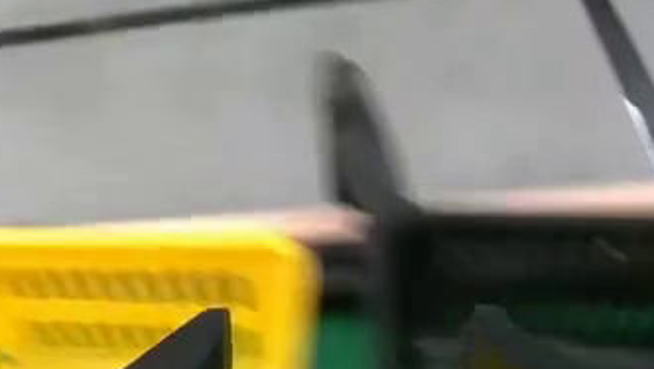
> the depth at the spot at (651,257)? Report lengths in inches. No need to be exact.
Roughly 8 in.
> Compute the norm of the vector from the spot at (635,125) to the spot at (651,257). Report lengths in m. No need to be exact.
About 1.51 m apart.
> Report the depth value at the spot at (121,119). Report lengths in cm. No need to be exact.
It's 164 cm away.
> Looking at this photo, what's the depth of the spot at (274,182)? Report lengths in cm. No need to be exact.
149 cm.
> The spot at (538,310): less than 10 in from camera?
Yes.
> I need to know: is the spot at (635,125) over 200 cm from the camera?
No.
